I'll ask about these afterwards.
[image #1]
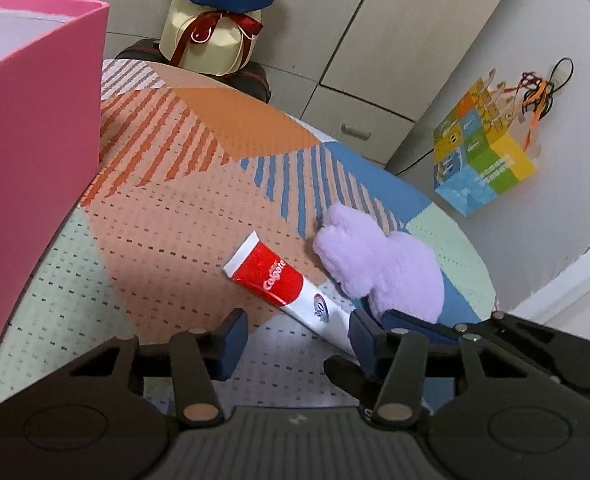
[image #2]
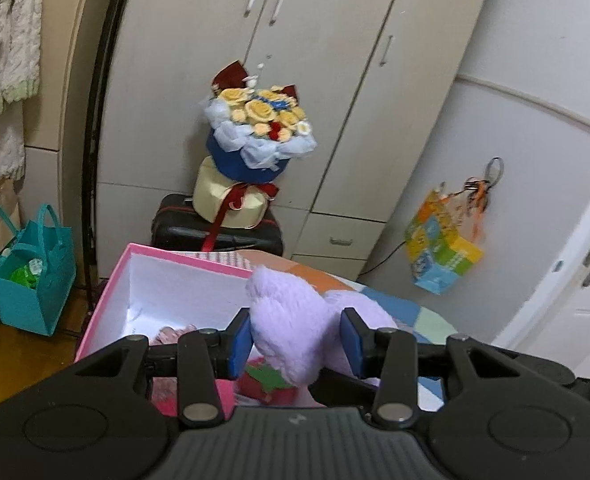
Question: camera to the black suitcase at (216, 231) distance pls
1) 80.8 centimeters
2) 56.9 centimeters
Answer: 1

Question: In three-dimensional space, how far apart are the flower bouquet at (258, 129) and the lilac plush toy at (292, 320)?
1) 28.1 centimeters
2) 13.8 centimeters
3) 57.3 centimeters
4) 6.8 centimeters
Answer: 3

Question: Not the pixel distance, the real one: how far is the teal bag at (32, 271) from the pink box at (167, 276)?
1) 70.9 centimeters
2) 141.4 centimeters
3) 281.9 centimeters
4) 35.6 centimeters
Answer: 1

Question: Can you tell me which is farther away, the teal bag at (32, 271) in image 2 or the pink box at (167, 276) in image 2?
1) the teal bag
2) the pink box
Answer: 1

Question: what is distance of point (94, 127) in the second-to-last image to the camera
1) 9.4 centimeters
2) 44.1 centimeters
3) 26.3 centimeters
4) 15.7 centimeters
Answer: 4

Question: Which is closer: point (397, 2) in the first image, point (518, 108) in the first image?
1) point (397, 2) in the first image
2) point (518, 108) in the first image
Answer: 2

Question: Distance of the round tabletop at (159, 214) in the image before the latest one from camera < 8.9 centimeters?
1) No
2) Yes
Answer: 1

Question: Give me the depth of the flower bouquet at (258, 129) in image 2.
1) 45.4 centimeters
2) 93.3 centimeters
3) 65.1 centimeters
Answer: 3

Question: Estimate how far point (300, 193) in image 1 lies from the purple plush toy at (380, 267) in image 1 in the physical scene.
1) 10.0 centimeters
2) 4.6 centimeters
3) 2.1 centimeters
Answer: 1

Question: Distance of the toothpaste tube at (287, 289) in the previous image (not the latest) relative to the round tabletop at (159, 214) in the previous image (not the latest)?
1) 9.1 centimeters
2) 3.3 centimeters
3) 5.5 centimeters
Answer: 1

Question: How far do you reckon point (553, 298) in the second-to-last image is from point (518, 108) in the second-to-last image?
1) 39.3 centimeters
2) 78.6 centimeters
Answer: 1

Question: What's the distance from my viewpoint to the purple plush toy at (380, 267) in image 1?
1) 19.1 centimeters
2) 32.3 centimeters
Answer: 1

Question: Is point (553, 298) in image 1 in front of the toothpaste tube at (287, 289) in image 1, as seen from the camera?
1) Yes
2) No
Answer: 2

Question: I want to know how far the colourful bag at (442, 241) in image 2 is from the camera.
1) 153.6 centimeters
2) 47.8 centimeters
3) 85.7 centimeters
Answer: 3

